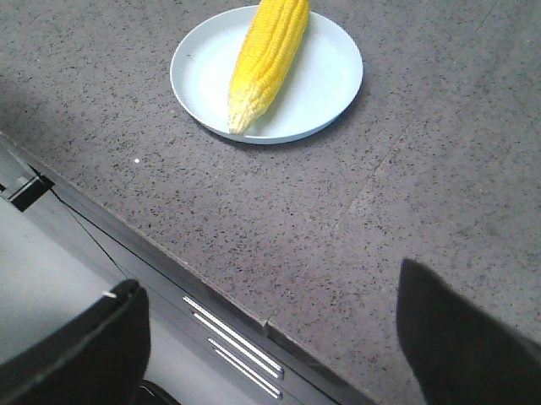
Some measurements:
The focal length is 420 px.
At what distance from the camera does the spot at (278, 176) appear in centimeters? Round it. Leave out the unit. Answer: 36
Pick the nearer of the spot at (343, 105) and the spot at (218, 22). Answer: spot at (343, 105)
The spot at (229, 227) to the spot at (139, 121), how far in centimeters? Round it. Leave out the unit. Answer: 14
The spot at (343, 105) and the plate located at (320, 83): distance in centimeters? Round it. Leave out the unit. Answer: 5
What's the camera's distance to the plate located at (320, 83) in centimeters? Round it. Leave out the unit. Answer: 41
